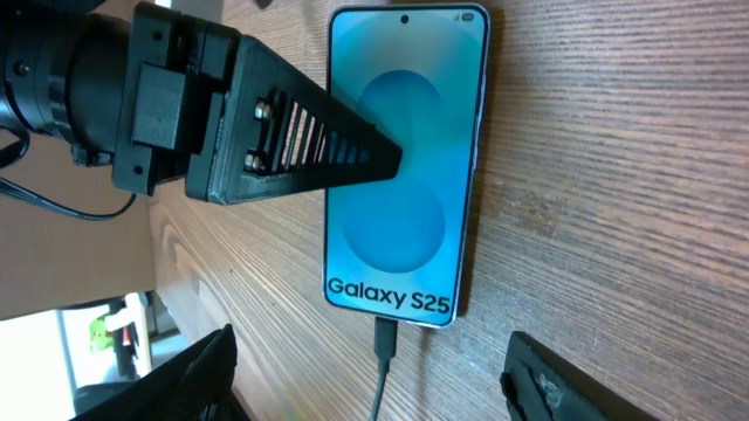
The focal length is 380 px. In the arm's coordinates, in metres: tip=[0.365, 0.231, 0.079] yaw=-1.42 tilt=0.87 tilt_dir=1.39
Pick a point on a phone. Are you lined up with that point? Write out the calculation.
Phone: at (406, 50)
Spot straight below the gripper: (537, 269)
Gap right in the picture: about -0.051 m
Gap up in the picture: about 0.090 m
Picture right, in the arm's axes = (cos(yaw), sin(yaw)) = (cos(-1.42), sin(-1.42)) = (0.150, -0.989)
Picture up, in the arm's axes = (-sin(yaw), cos(yaw)) = (0.989, 0.150)
Move = gap right * picture right + gap up * picture up = -0.051 * (0.150, -0.989) + 0.090 * (0.989, 0.150) = (0.081, 0.064) m
Target = tip + move = (0.365, 0.231) + (0.081, 0.064) = (0.446, 0.295) m
Length of the move = sqrt(0.081^2 + 0.064^2) = 0.103 m
Lined up (within 0.02 m)? 0.103 >= 0.02, so no
